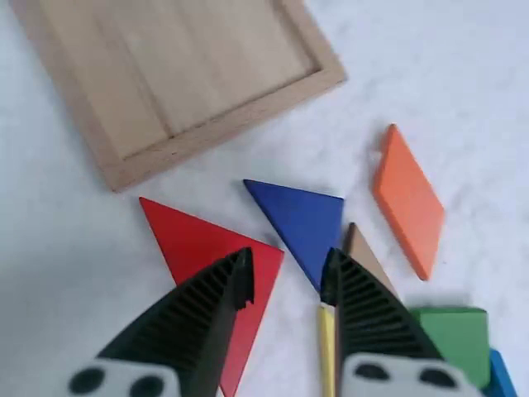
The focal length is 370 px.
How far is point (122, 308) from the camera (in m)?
0.164
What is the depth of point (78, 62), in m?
0.169
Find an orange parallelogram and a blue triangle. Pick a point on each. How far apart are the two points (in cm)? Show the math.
Orange parallelogram: pixel (407, 199), depth ≈ 17.9 cm
Blue triangle: pixel (302, 217), depth ≈ 17.0 cm
Gap in the image plane ≈ 5.2 cm
Depth gap = 17.9 - 17.0 = 0.9 cm
Total distance = sqrt(gap in the image plane^2 + depth gap^2) = sqrt(5.2^2 + 0.9^2) = 5.3 cm
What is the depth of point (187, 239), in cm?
16.0
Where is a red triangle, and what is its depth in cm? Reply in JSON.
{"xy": [207, 249], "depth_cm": 16.1}
